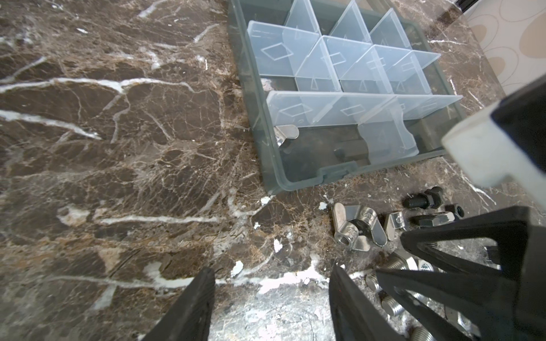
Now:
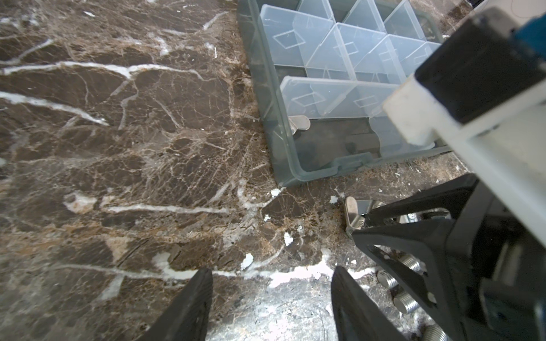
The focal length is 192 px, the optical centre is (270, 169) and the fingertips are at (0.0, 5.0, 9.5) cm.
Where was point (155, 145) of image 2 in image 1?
[146, 157]
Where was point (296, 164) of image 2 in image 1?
[282, 175]
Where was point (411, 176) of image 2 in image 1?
[400, 180]
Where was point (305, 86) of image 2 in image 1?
[291, 99]
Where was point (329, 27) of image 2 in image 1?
[315, 40]
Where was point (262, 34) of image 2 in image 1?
[249, 48]
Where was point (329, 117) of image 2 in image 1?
[317, 125]
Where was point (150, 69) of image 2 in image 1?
[141, 83]
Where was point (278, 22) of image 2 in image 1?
[265, 36]
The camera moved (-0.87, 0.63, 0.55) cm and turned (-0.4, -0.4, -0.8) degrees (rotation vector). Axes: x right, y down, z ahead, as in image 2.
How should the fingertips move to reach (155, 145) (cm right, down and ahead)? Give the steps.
Same point in image 1: (146, 157)
Lens distortion: small
Without the rotation = (146, 157) rotated by (0.4, 0.4, 0.8) degrees = (148, 154)
Shift in y = 154 - 145 = 9 px, too small to triangulate
Depth by eye ≈ 15.1 cm
Right of the camera = (x - centre x) × depth / focal length = (155 - 270) × 15.1 / 192 = -9.0 cm
Down from the camera = (y - centre y) × depth / focal length = (145 - 169) × 15.1 / 192 = -1.9 cm
From the fingertips = (right, down, depth) - fingertips = (-9.0, -1.9, 15.1) - (0.0, 5.0, 9.5) = (-9.0, -6.9, 5.6) cm
Is that point where the fingertips would close? no
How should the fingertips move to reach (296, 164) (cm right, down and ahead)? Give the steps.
Same point in image 1: (282, 175)
Lens distortion: small
Without the rotation = (282, 175) rotated by (0.4, 0.4, 0.8) degrees = (283, 174)
Shift in x = 283 - 296 = -13 px
Pixels from centre = 283 - 270 = 13 px
Depth = (focal length × move right - pixels from centre × move ahead) / shift = (192 × (-0.87) - 13 × 0.55) / (-13) = (-167.04 - 7.15) / (-13) = -174.19 / (-13) = 13.4 cm
Right of the camera = (x - centre x) × depth / focal length = (296 - 270) × 13.4 / 192 = 1.8 cm
Down from the camera = (y - centre y) × depth / focal length = (164 - 169) × 13.4 / 192 = -0.3 cm
From the fingertips = (right, down, depth) - fingertips = (1.8, -0.3, 13.4) - (0.0, 5.0, 9.5) = (1.8, -5.3, 3.9) cm
Is that point where the fingertips would close? no
